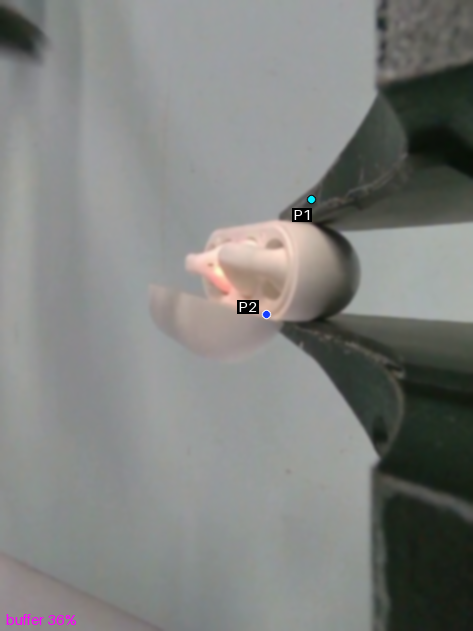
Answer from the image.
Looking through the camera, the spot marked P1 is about 114 mm away.
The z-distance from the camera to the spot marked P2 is 110 mm.
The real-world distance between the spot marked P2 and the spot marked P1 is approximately 30 mm.
